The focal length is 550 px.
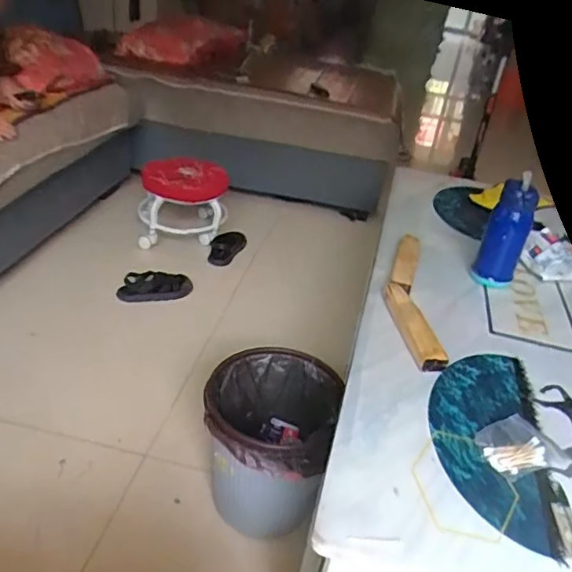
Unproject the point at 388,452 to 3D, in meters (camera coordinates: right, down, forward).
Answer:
(0.131, 0.212, 0.695)

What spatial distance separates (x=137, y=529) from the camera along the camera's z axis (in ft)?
3.285

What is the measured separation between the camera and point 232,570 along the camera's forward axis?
94.0cm

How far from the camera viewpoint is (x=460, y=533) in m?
0.602

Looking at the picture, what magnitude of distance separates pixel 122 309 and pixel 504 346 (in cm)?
108.3

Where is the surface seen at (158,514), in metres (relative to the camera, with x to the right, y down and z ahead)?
(-0.240, 0.430, 1.027)

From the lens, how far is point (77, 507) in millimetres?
1021

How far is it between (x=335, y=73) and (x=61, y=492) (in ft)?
7.163

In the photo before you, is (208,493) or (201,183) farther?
(201,183)

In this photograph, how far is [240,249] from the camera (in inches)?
75.11

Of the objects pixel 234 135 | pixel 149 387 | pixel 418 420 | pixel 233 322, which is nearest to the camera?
pixel 418 420

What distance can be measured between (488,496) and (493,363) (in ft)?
0.899

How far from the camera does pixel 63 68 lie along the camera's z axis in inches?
65.65

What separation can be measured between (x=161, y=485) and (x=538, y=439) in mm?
697

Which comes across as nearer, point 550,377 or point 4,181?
point 550,377

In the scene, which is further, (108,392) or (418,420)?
(108,392)

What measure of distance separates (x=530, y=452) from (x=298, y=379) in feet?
1.487

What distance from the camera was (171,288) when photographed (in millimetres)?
1609

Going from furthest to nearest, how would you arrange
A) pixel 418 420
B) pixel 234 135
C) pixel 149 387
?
pixel 234 135 > pixel 149 387 > pixel 418 420

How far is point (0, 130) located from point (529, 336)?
4.322ft

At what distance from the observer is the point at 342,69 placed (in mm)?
2657

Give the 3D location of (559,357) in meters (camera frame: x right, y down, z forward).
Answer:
(0.463, 0.121, 0.926)

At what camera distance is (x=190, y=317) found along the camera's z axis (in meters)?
1.573
